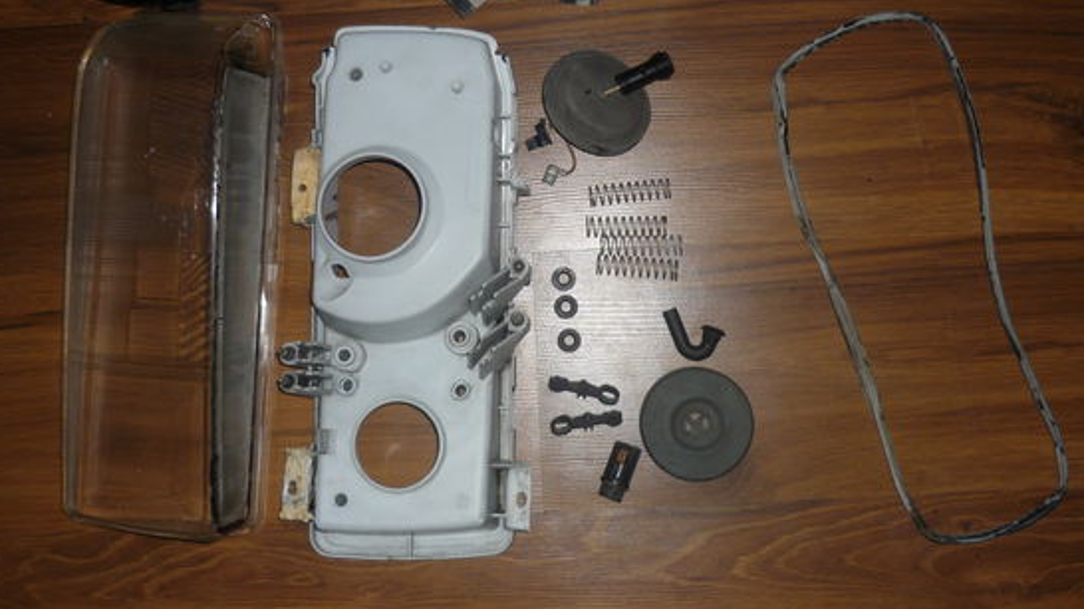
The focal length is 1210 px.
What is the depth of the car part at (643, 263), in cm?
94.3
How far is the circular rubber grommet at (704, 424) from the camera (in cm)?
90.5
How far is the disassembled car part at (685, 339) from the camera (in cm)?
91.2
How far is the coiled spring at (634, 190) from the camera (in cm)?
94.7
